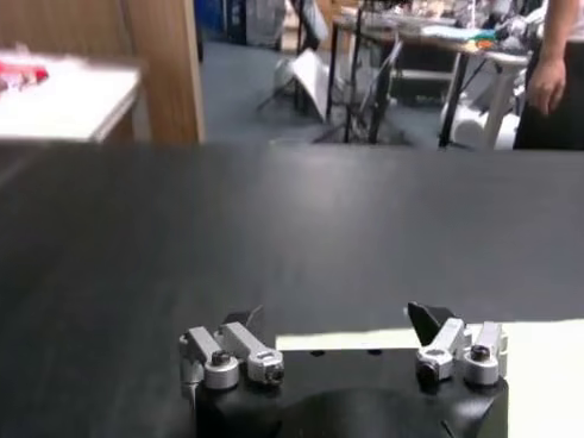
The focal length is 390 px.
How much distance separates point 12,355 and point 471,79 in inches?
144.62

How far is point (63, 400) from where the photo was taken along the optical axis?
0.762 ft

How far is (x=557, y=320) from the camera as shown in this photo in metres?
0.292

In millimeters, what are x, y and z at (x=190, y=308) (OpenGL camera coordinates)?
(-74, -66, -294)

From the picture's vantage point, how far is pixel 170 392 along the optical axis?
0.237 metres

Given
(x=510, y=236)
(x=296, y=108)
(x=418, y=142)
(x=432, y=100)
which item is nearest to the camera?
(x=510, y=236)

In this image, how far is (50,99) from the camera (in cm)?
69.9

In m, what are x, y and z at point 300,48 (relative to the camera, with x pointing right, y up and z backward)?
(0.093, 1.760, -4.043)

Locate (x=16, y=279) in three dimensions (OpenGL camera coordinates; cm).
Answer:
(-21.1, -4.6, -31.5)

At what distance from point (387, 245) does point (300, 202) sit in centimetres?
11.0

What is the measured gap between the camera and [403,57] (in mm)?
3751

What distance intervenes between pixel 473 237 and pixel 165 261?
0.298 m

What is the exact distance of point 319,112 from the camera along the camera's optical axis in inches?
126.51

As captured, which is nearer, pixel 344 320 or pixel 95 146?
pixel 344 320

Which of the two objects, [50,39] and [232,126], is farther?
[232,126]

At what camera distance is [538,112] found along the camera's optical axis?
106.5cm

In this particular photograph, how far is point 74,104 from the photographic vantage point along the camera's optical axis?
2.298 feet

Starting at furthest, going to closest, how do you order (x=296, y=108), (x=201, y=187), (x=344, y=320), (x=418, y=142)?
(x=296, y=108)
(x=418, y=142)
(x=201, y=187)
(x=344, y=320)

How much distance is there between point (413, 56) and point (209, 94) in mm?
1988

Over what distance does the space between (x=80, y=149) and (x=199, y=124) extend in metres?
0.492

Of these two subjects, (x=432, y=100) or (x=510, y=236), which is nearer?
(x=510, y=236)

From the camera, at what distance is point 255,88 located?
3.931 meters

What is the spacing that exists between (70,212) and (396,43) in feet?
6.567
